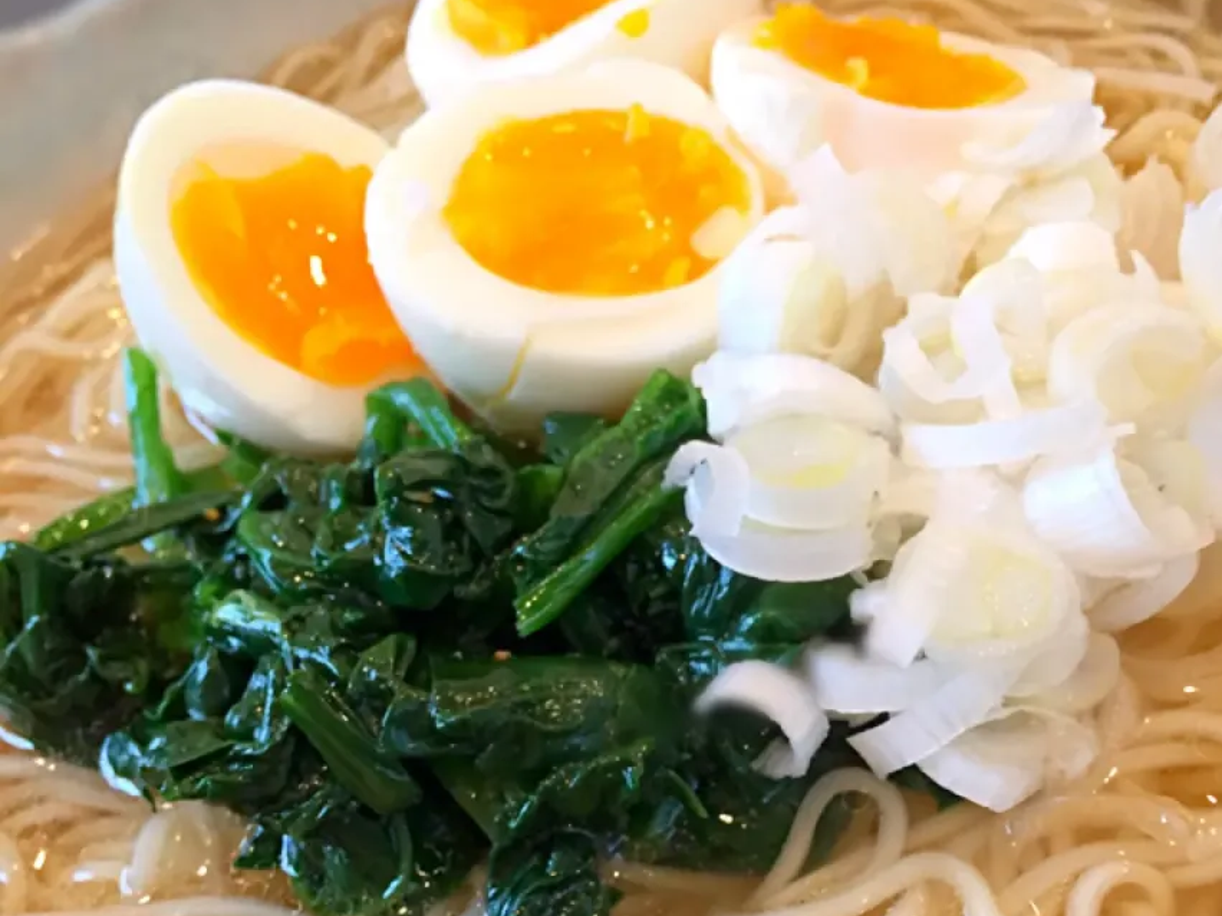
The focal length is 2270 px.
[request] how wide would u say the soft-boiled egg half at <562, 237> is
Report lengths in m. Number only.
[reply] 0.042
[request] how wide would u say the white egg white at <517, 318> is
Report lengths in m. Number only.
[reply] 0.042
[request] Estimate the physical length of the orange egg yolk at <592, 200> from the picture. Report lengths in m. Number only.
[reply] 0.038
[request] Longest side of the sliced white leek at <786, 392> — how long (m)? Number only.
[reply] 0.022
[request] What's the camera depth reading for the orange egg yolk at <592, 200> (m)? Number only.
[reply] 0.287
